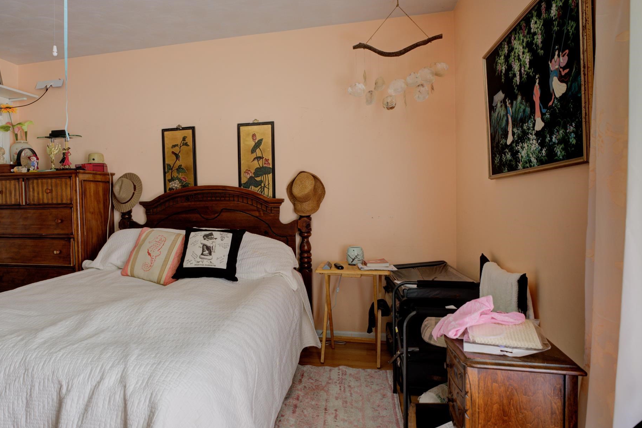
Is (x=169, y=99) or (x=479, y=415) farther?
(x=169, y=99)

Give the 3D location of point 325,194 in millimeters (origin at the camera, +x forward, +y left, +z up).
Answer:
(3448, -3, 159)

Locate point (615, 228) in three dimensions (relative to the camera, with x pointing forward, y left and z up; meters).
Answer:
(1.19, -0.71, -0.04)

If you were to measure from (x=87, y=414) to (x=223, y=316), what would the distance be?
0.71m

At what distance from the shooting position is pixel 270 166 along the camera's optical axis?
3458 millimetres

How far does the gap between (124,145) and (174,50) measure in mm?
951

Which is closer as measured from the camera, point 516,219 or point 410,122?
point 516,219

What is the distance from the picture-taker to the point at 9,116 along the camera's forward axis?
3595 mm

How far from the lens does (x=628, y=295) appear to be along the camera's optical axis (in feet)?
3.57

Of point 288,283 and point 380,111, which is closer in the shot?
point 288,283

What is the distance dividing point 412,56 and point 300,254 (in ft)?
5.71

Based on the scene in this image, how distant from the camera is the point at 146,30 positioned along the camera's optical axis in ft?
10.4

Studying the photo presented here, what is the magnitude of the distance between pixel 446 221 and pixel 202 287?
192 centimetres

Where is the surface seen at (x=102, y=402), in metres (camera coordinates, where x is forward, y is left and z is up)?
(1.21, 0.67, -0.58)

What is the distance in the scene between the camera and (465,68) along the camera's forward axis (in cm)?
297

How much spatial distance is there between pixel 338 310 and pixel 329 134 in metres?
1.42

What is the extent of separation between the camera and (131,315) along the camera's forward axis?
5.78 feet

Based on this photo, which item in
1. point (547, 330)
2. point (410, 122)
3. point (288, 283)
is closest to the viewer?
point (547, 330)

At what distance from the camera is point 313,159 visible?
3.45 metres

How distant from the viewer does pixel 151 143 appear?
3563 mm

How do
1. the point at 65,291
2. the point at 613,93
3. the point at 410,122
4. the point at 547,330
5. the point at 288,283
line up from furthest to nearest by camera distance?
the point at 410,122 > the point at 288,283 > the point at 65,291 > the point at 547,330 > the point at 613,93

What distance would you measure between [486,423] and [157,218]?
291cm

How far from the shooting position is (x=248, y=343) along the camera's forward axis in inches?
67.4
